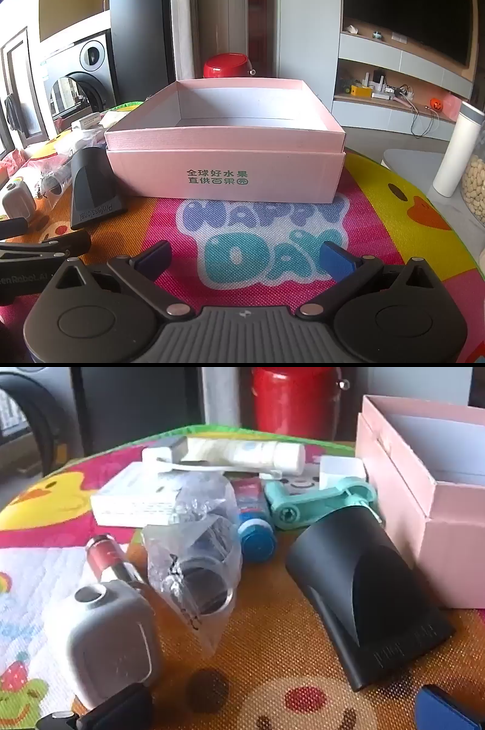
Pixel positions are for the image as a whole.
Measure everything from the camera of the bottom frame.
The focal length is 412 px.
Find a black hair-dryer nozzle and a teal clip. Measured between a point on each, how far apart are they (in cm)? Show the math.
Black hair-dryer nozzle: pixel (363, 592), depth ≈ 16.6 cm
Teal clip: pixel (320, 499), depth ≈ 26.0 cm
Difference across the image ≈ 6.0 cm
Depth difference = 26.0 − 16.6 = 9.4 cm
Distance = √(difference across the image² + depth difference²) = √(6.0² + 9.4²) = 11.2 cm
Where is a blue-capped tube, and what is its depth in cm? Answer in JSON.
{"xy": [256, 529], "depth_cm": 22.3}
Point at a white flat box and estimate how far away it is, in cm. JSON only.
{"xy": [133, 499], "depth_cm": 25.8}
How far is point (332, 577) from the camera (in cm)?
17.0
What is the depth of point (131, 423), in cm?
109.5
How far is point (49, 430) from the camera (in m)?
1.029
